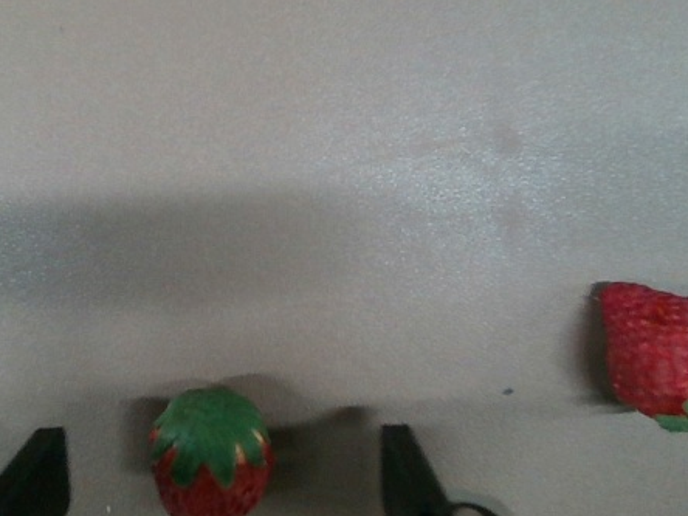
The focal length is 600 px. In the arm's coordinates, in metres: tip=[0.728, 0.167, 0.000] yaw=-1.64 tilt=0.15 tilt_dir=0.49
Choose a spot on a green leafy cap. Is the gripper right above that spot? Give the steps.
Green leafy cap: at (209, 423)
Going straight down, the gripper lands at: (224, 442)
Error right in the image ≈ -0.002 m
Error up in the image ≈ 0.010 m
Image right, in the arm's axes = (cos(yaw), sin(yaw)) = (cos(-1.64), sin(-1.64)) = (-0.069, -0.998)
Image up, in the arm's axes = (-sin(yaw), cos(yaw)) = (0.998, -0.069)
Move = error right × image right + error up × image up = -0.002 × (-0.069, -0.998) + 0.010 × (0.998, -0.069) = (0.010, 0.001) m
Goal = tip + move = (0.728, 0.167) + (0.010, 0.001) = (0.738, 0.168) m
Length of the move = √(0.010² + 0.001²) = 0.010 m
Lined up (within 0.02 m)? 0.010 < 0.02, so yes
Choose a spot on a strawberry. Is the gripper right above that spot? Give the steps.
Strawberry: at (682, 360)
Going straight down, the gripper lands at: (224, 442)
Error right in the image ≈ 0.110 m
Error up in the image ≈ 0.027 m
Image right, in the arm's axes = (cos(yaw), sin(yaw)) = (cos(-1.64), sin(-1.64)) = (-0.069, -0.998)
Image up, in the arm's axes = (-sin(yaw), cos(yaw)) = (0.998, -0.069)
Move = error right × image right + error up × image up = 0.110 × (-0.069, -0.998) + 0.027 × (0.998, -0.069) = (0.019, -0.112) m
Goal = tip + move = (0.728, 0.167) + (0.019, -0.112) = (0.747, 0.055) m
Length of the move = √(0.019² + (-0.112)²) = 0.114 m
Lined up (within 0.02 m)? 0.114 ≥ 0.02, so no
